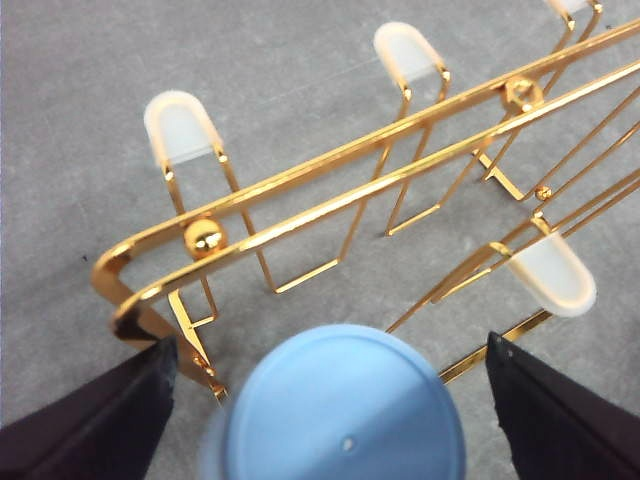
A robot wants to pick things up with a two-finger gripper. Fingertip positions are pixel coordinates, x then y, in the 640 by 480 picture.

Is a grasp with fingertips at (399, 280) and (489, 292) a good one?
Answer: Yes

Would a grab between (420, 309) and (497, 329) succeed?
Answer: No

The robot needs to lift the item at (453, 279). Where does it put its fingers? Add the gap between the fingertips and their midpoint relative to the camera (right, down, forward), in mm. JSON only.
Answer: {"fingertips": [[435, 274], [466, 304]], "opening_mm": 24, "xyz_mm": [69, 29, 266]}

